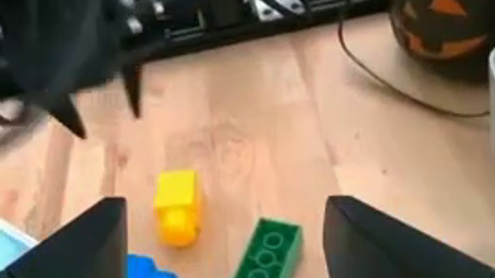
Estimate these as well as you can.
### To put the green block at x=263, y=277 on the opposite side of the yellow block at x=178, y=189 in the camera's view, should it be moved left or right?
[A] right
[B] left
B

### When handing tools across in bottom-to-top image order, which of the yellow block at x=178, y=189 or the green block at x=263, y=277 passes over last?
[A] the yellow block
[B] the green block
A

